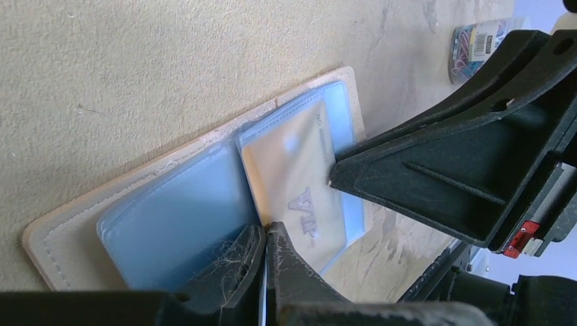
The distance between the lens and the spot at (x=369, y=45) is 212 mm.
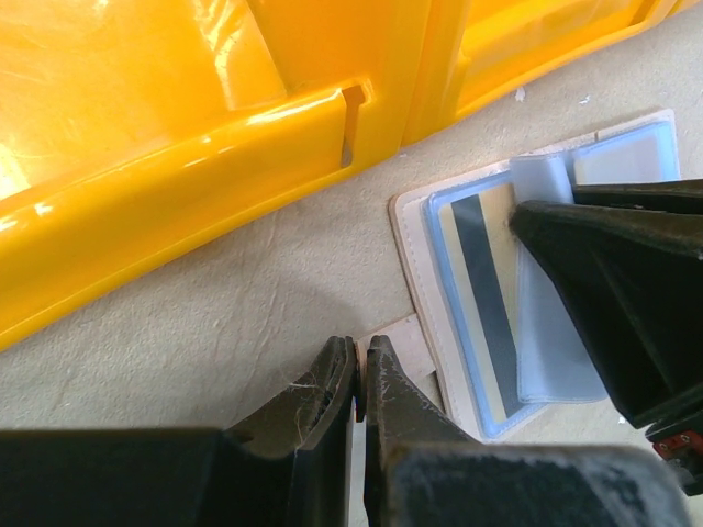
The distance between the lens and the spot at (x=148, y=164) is 88 mm.
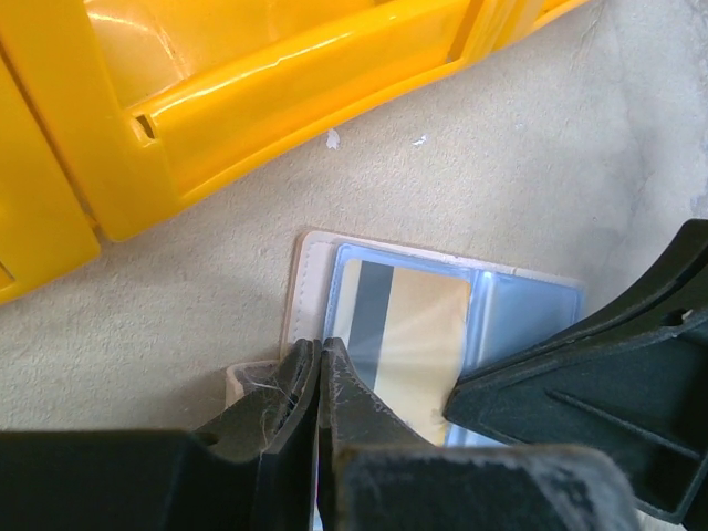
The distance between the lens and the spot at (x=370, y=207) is 164 mm.
